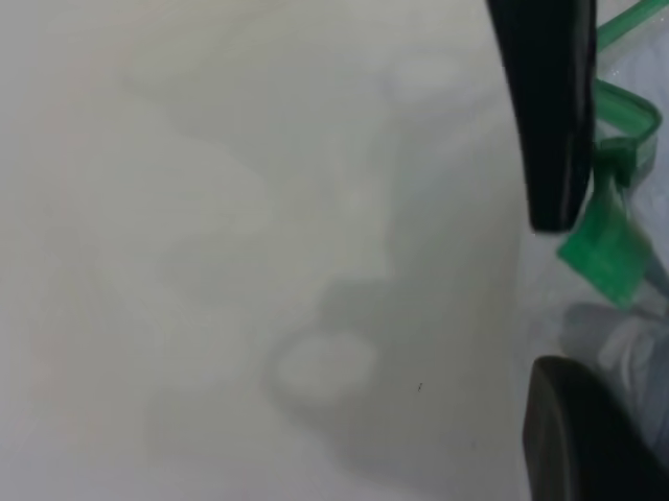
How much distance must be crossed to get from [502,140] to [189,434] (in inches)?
8.74

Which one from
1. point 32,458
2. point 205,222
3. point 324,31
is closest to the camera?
point 32,458

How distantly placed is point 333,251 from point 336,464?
108 millimetres

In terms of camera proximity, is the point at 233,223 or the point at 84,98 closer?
the point at 233,223

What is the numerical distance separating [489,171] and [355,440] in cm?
15.9

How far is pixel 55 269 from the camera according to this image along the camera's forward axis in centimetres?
34.9

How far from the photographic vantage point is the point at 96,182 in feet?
1.243

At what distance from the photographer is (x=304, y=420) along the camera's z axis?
28.4 centimetres

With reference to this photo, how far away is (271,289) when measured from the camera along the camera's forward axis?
0.322 metres

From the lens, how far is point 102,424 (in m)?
0.296

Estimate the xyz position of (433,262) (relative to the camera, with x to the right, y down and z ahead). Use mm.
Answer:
(45, 2, 318)

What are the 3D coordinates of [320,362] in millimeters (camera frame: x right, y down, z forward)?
(-10, 49, 297)

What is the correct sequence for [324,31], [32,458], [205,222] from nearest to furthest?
[32,458] → [205,222] → [324,31]

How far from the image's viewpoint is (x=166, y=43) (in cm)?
43.9

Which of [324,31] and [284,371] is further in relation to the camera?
[324,31]

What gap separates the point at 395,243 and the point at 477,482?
0.122 m

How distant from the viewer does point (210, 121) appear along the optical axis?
1.289 ft

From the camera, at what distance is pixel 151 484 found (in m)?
0.278

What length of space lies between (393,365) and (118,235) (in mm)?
171

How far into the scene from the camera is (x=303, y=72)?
40.5cm

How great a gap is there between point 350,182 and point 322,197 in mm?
18

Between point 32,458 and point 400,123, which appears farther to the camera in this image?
point 400,123

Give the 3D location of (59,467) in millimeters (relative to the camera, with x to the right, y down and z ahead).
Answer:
(-126, 93, 288)
